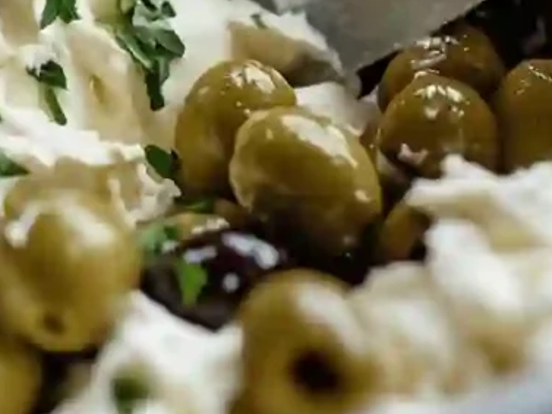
- the green olive at (297, 356) → the dark purple olive at (211, 275) length: 24 millimetres
- distance between the surface at (136, 136) and the surface at (252, 189): 30 millimetres
- the green olive at (297, 356) depth value: 298 millimetres
- the dark purple olive at (211, 275) depth estimate: 319 millimetres
- depth at the surface at (396, 313): 307 millimetres
- the surface at (204, 107) camera depth: 348 millimetres
- the surface at (136, 136) depth: 358 millimetres
